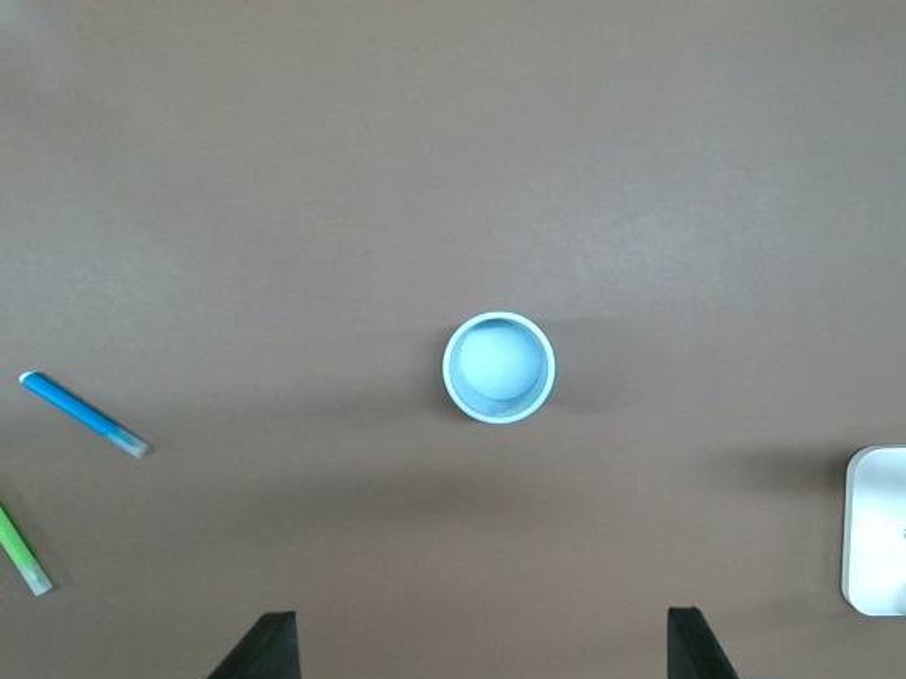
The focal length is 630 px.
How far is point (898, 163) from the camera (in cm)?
56.8
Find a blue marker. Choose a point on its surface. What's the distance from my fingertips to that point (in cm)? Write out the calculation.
Where the fingertips would meet: pixel (482, 622), depth: about 16.4 cm
Blue marker: pixel (34, 381), depth: about 59.4 cm
Forward = object depth - fingertip depth = 59.4 - 16.4 = 43.0 cm
Right of the fingertips: about -45.6 cm
Down from the fingertips: about -7.1 cm
Distance = sqrt(forward^2 + right^2 + down^2) = sqrt(43.0^2 + (-45.6)^2 + (-7.1)^2) = 63.1 cm
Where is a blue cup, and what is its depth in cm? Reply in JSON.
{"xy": [500, 365], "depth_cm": 59.6}
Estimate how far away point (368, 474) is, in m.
0.615
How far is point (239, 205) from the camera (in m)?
0.582
